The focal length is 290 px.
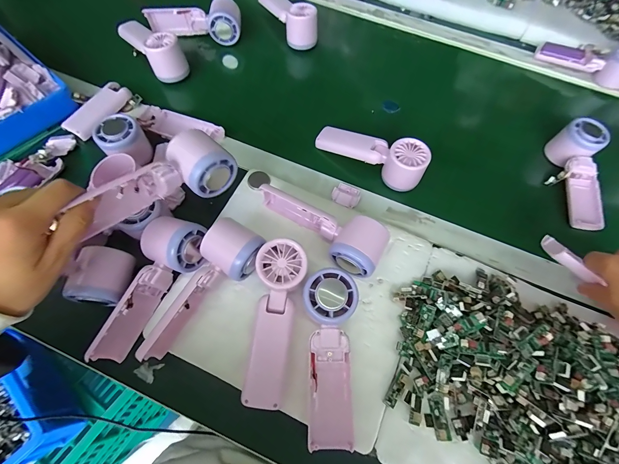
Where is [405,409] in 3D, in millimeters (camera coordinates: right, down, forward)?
(100, 184, 303)

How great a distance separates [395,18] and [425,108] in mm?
249

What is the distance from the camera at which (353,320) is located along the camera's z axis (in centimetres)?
33.5

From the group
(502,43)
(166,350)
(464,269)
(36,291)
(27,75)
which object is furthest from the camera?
(502,43)

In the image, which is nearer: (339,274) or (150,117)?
(339,274)

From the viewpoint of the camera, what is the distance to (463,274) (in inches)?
14.38

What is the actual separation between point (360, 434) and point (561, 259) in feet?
0.923

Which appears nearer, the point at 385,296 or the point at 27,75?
the point at 385,296

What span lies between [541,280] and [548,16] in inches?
20.72

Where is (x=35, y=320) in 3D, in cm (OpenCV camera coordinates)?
(-34.4, 11.2, 36.7)

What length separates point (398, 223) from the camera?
1.322 ft

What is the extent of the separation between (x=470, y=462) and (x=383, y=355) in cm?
12.4

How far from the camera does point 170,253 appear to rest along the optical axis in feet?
1.006

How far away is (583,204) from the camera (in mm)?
415

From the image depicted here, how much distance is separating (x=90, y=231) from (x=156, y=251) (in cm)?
7.9

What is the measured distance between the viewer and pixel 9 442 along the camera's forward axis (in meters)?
0.467

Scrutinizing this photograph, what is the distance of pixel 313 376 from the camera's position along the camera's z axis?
29.3cm

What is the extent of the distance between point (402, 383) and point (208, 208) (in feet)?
1.106

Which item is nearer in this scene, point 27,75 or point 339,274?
point 339,274

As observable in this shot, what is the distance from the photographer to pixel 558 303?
353mm

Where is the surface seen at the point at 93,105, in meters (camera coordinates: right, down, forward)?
(-0.320, -0.187, 0.432)

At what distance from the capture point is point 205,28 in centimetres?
53.1

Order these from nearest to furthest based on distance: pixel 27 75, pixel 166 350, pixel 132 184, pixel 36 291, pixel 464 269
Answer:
pixel 36 291, pixel 132 184, pixel 166 350, pixel 464 269, pixel 27 75
